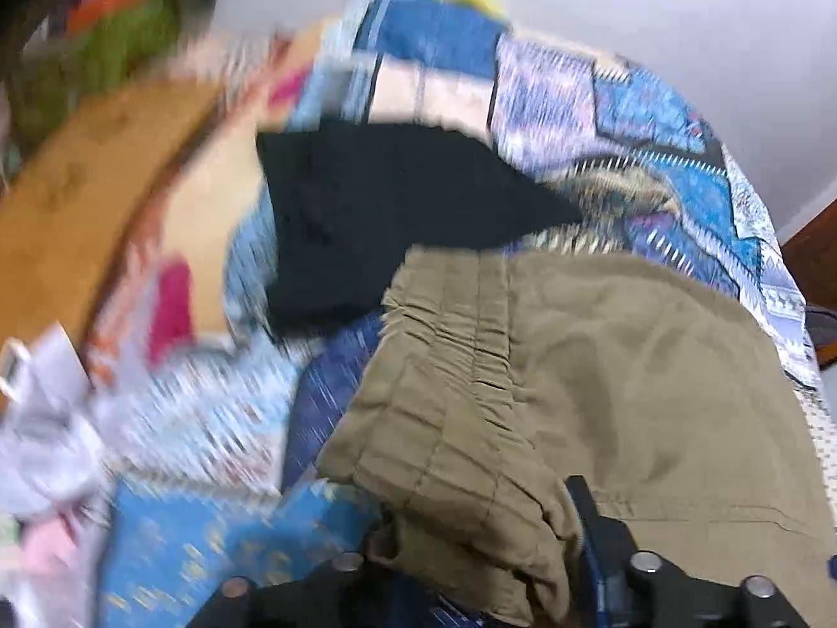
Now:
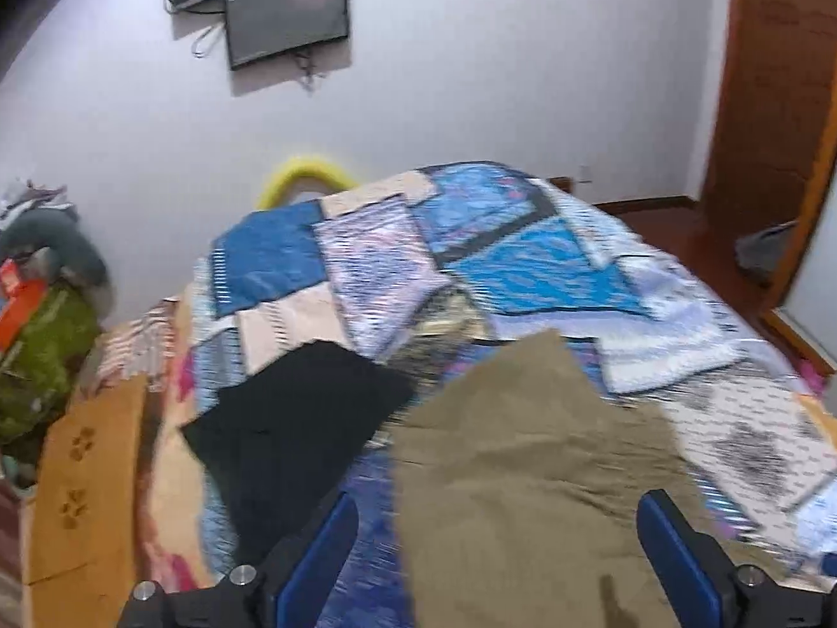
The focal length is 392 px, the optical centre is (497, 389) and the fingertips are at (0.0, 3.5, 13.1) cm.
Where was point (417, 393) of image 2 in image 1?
[582, 226]
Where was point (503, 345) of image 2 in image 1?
[689, 238]
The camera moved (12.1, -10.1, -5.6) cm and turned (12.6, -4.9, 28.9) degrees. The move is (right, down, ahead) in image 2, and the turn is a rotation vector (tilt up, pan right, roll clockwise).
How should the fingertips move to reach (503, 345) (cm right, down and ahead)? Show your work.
In image 1: (689, 238)
Lens distortion: too large to triangulate
Estimated depth ~ 37.8 cm
Right of the camera = (x - centre x) * depth / focal length = (503 - 497) * 37.8 / 392 = 0.6 cm
Down from the camera = (y - centre y) * depth / focal length = (345 - 389) * 37.8 / 392 = -4.2 cm
From the fingertips = (right, down, depth) - fingertips = (0.6, -4.2, 37.8) - (0.0, 3.5, 13.1) = (0.6, -7.7, 24.7) cm
Between the fingers? no
